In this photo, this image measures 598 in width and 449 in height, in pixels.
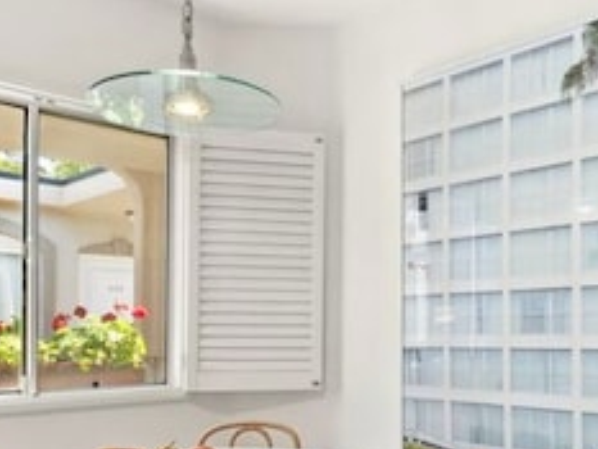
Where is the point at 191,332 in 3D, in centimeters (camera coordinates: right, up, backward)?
(-48, -51, -342)

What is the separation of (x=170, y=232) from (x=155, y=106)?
1496mm

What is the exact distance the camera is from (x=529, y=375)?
263 centimetres

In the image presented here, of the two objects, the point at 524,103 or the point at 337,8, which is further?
the point at 337,8

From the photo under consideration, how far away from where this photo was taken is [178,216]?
3.57 metres

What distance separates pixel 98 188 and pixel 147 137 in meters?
0.35

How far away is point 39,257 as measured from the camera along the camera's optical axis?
10.4 ft

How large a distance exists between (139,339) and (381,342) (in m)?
1.11

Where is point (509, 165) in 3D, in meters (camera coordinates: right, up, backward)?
(0.80, 0.21, -2.80)

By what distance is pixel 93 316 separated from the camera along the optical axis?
3335 millimetres

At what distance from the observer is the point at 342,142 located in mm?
3610

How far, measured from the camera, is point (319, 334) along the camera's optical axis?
348 centimetres

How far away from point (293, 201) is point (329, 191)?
186 mm

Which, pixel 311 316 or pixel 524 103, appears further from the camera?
pixel 311 316

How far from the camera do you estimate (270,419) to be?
11.5 feet

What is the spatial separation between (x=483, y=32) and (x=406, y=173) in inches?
24.9

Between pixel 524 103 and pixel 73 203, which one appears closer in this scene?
pixel 524 103

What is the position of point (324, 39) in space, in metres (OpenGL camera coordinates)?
(0.14, 0.86, -3.73)

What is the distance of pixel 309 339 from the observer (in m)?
3.47

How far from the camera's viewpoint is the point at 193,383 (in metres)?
3.38

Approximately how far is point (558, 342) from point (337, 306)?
122 cm
